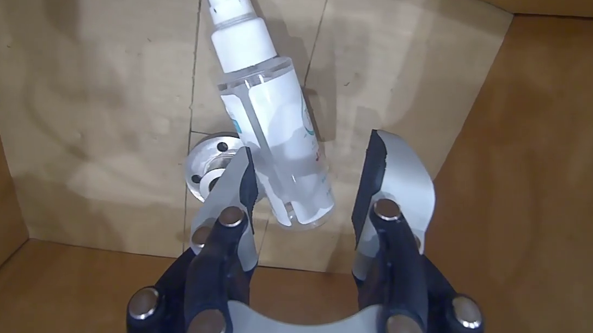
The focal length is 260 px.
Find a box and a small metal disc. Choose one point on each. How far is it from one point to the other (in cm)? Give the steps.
Box: pixel (572, 94), depth ≈ 11.4 cm
Small metal disc: pixel (206, 164), depth ≈ 16.6 cm
Gap across the image ≈ 19.4 cm
Depth gap = 16.6 - 11.4 = 5.2 cm
Total distance = √(gap across the image² + depth gap²) = √(19.4² + 5.2²) = 20.1 cm
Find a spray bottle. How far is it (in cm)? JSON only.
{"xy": [277, 131], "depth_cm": 12.5}
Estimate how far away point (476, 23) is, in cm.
14.8
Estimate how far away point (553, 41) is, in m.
0.125
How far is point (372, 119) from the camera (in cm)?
17.0
